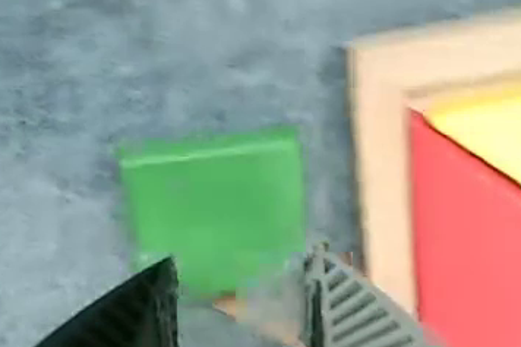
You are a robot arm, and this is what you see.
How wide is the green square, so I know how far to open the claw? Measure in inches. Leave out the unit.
1.5
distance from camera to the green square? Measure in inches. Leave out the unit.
5.3
